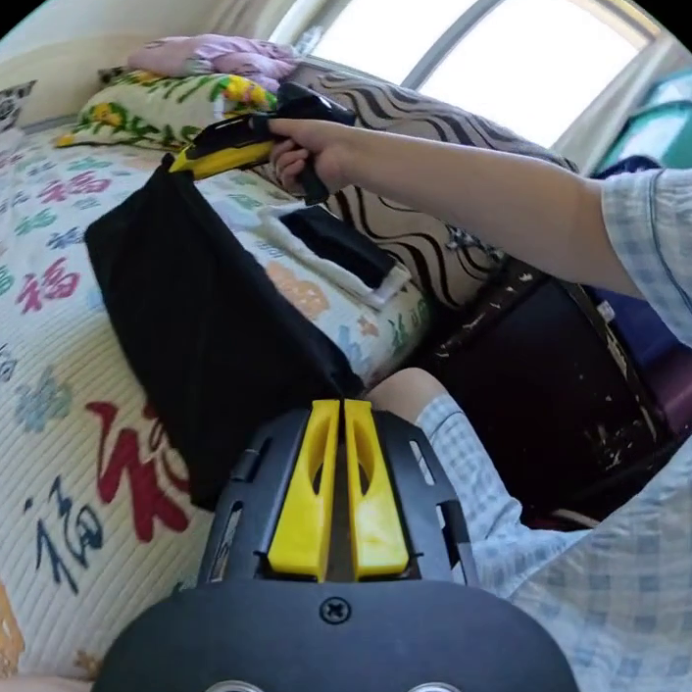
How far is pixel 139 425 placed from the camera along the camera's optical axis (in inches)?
10.04

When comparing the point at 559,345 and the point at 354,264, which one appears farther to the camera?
the point at 354,264

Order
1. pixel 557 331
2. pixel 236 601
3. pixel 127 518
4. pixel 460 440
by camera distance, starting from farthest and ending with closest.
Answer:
pixel 557 331 → pixel 460 440 → pixel 127 518 → pixel 236 601

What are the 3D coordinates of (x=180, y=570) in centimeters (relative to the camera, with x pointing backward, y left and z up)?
(-18.4, 17.1, -21.9)

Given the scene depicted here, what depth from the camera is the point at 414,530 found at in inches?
2.37

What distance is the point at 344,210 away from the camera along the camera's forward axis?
916 mm

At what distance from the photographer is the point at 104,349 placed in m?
0.284

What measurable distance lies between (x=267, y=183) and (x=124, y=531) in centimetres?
113.0

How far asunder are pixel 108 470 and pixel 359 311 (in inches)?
21.54

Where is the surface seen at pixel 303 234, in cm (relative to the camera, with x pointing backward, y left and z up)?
(-67.2, 10.6, 28.4)

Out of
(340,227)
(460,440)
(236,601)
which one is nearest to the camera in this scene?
(236,601)

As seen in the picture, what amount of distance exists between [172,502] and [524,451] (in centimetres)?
71.6

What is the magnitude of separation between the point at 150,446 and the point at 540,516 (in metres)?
0.851

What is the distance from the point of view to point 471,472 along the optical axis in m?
0.315

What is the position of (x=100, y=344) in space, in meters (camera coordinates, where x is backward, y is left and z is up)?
(-0.281, 0.326, 0.018)

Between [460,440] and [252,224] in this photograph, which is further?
[252,224]

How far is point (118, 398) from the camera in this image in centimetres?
26.1

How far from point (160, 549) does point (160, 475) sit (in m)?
0.080

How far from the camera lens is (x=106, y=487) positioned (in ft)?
0.631

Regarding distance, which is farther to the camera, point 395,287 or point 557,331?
point 395,287

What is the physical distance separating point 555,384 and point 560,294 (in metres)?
0.195

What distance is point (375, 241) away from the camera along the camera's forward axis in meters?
0.901

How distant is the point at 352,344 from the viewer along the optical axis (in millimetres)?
535
